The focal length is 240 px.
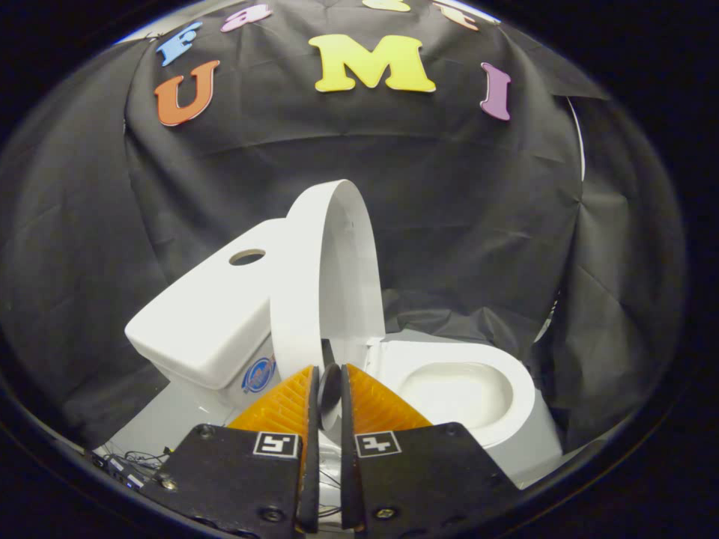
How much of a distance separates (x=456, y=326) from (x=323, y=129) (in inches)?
48.44

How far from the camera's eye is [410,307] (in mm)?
1226

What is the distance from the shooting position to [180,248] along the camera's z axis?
875 mm

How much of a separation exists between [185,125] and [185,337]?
99.9 cm

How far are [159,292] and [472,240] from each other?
148.9 centimetres

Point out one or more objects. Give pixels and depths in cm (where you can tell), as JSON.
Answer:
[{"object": "toilet lid", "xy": [334, 269]}, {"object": "bowl", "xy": [457, 393], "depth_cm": 50.1}, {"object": "pale floor", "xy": [164, 418], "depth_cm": 55.3}, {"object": "white toilet", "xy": [520, 442]}, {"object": "tank", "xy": [207, 314], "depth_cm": 18.5}]

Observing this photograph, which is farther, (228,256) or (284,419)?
(228,256)

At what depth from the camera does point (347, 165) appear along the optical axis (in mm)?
788

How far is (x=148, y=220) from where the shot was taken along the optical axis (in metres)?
0.74

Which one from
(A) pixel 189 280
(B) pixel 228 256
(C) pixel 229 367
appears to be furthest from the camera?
(B) pixel 228 256

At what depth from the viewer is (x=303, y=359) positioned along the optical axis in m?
0.13

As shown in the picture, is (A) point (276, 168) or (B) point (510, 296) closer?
(A) point (276, 168)

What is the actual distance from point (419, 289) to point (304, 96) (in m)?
1.06

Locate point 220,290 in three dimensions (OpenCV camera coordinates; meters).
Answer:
(-0.147, 0.025, 0.226)

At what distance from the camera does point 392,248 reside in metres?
1.01

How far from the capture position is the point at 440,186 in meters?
0.85

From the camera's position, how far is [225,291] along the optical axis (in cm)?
22.4

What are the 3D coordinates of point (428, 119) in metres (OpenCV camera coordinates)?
(0.264, -0.604, 0.663)
